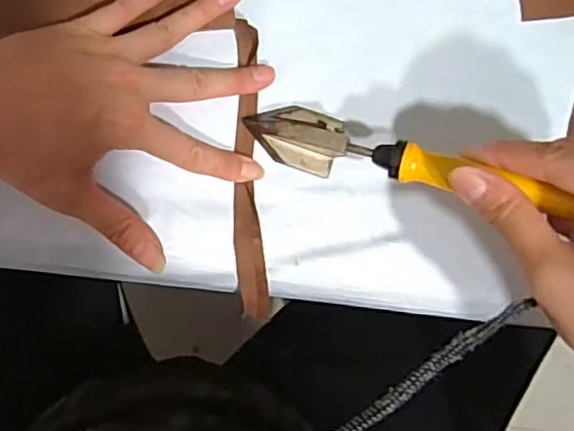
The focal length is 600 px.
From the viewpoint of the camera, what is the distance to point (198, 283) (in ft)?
1.183

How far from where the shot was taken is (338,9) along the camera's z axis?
365 mm

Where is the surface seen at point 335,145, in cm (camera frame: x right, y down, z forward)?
(2.4, -3.9, 33.8)

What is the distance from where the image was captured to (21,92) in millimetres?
256

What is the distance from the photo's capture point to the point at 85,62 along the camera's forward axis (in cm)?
28.4

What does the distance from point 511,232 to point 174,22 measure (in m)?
0.193

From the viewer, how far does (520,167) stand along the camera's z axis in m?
0.307

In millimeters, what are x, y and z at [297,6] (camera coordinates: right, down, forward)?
(6, -125, 358)

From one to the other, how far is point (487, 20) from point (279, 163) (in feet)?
0.515

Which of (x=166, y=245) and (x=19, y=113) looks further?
(x=166, y=245)

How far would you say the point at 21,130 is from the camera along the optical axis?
0.258 meters

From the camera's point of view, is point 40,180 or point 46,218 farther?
point 46,218

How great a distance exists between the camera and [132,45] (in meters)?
0.312

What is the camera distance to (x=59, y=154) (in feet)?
0.901

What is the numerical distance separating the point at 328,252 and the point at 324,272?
11 mm

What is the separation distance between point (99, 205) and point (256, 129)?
0.105 m

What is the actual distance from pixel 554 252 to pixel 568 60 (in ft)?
0.563

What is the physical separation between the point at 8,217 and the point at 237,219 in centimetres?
13.2

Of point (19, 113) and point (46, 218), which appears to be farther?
point (46, 218)

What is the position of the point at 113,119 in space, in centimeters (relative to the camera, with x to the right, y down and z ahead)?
(-8.7, -4.8, 29.0)

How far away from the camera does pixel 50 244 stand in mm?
339
